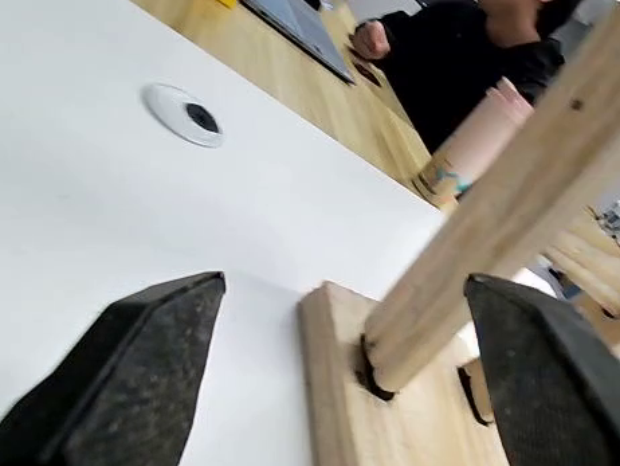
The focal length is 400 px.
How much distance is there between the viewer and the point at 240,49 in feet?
1.65

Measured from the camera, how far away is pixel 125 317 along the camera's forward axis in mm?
68

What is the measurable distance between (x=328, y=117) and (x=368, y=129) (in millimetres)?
122

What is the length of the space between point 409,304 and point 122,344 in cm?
16.1

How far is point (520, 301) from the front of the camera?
7.3 cm

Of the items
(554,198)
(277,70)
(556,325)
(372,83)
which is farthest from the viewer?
(372,83)

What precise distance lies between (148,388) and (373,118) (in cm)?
70.5

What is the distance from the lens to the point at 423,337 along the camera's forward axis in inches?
7.43

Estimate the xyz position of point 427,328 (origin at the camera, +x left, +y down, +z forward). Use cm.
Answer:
(-5.6, 4.5, 18.7)

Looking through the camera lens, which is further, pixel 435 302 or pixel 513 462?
pixel 435 302

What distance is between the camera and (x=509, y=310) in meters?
0.08

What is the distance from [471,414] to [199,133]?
268mm

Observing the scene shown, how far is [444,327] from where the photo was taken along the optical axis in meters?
0.18

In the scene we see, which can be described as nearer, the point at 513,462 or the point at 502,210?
the point at 513,462

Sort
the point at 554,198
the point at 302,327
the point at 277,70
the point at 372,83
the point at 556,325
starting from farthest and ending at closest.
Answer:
the point at 372,83 > the point at 277,70 > the point at 302,327 > the point at 554,198 > the point at 556,325

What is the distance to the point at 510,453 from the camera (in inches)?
2.91

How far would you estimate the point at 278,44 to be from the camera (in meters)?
0.61

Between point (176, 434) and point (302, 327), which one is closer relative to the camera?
point (176, 434)

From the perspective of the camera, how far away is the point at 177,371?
77 millimetres

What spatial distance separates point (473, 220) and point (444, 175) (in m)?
0.42

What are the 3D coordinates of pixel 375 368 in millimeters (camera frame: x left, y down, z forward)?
(-34, 71, 208)

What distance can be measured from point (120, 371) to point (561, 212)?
0.16 m

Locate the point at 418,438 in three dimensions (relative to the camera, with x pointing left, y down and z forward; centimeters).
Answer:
(-5.5, 10.4, 20.0)
